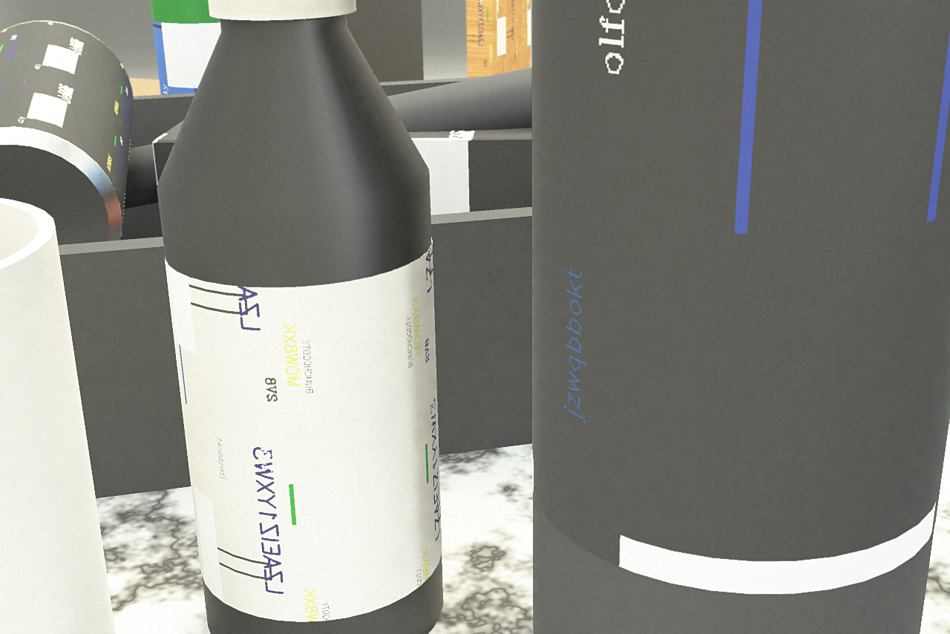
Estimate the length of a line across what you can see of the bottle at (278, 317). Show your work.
Real span ≈ 5.6 cm
Endpoints: (172, 321), (434, 313)
Apparent span = sqrt((434 - 172)^2 + (321 - 313)^2) = 262 px
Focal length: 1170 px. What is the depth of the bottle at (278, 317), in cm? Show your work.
Distance = focal length * real span / apparent span = 1170 * 5.6 / 262 = 25.0 cm
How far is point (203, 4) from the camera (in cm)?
56.8
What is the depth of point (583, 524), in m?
0.24
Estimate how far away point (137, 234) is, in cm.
57.0
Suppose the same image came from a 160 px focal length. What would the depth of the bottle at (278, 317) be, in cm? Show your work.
Distance = focal length * real span / apparent span = 160 * 5.6 / 262 = 3.4 cm
